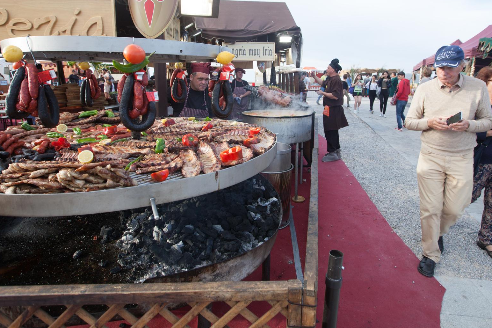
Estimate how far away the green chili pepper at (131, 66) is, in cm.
205.3
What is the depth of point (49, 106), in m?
2.30
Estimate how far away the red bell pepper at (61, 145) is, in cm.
218.0
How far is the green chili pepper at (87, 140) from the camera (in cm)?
242.8
